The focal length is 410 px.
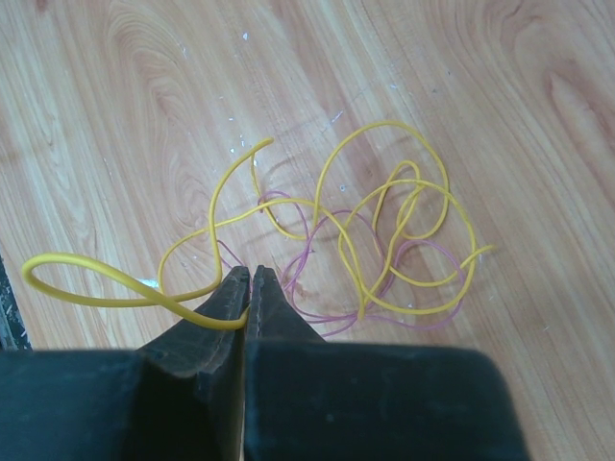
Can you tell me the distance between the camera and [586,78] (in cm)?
19.4

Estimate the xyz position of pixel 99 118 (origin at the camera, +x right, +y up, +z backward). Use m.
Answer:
(-0.137, 0.074, -0.258)

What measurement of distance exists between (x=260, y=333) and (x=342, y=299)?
14.2 cm

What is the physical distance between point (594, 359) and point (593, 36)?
143mm

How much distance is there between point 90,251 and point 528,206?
0.256 meters

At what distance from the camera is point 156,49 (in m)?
0.246

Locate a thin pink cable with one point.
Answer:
(414,325)

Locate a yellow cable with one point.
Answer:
(82,280)

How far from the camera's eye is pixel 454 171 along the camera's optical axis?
0.208 m

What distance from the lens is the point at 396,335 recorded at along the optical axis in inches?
8.55

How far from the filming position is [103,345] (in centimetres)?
26.3

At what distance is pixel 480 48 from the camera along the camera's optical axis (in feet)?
0.667

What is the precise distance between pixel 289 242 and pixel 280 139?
57mm

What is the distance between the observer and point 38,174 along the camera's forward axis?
0.273 m

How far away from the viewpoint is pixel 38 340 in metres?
0.277

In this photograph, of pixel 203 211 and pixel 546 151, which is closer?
pixel 546 151

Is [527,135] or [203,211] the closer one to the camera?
[527,135]

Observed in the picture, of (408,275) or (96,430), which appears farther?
(408,275)

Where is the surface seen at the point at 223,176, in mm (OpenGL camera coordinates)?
(-49, 32, -236)
